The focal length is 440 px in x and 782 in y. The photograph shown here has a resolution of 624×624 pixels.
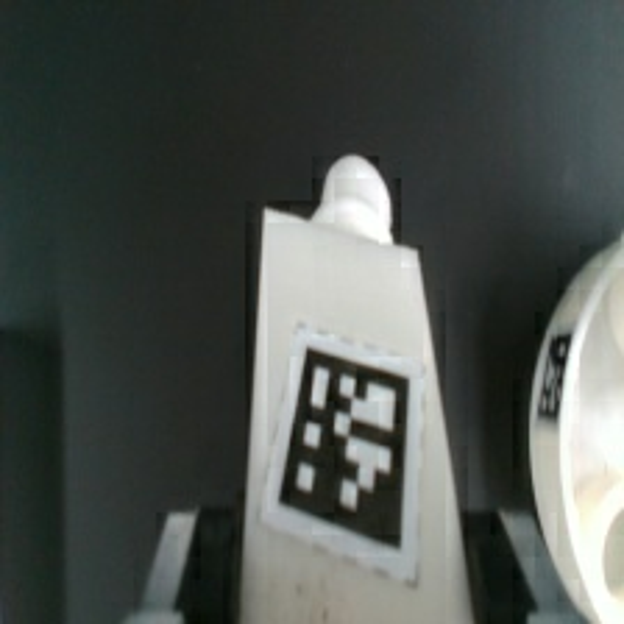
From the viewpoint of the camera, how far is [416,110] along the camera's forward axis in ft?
0.66

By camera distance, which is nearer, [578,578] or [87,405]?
[578,578]

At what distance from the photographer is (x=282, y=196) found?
8.09 inches

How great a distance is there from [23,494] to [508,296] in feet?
0.76

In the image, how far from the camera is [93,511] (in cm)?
20.7

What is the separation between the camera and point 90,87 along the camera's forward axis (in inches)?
8.63

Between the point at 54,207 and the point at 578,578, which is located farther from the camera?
the point at 54,207

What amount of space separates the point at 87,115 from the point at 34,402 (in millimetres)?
83

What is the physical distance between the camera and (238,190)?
0.682 feet

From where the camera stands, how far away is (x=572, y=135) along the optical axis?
193mm

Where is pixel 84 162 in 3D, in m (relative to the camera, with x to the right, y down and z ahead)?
(-0.114, -0.040, 0.217)

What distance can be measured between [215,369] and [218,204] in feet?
0.14

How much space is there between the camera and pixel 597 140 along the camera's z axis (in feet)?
0.63

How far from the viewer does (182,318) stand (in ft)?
0.68

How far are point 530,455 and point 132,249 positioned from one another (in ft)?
0.62

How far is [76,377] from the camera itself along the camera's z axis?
21.1cm

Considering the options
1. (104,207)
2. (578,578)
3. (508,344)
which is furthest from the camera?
(104,207)

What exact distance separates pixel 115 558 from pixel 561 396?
19.4 cm

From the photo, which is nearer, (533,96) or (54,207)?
(533,96)

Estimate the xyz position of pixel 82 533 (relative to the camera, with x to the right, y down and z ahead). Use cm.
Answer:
(-11.0, 6.0, 20.7)

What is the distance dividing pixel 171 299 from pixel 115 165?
47mm

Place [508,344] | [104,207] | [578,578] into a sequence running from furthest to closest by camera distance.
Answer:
[104,207] > [508,344] > [578,578]

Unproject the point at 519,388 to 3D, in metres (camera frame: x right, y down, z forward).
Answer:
(0.087, 0.020, 0.190)
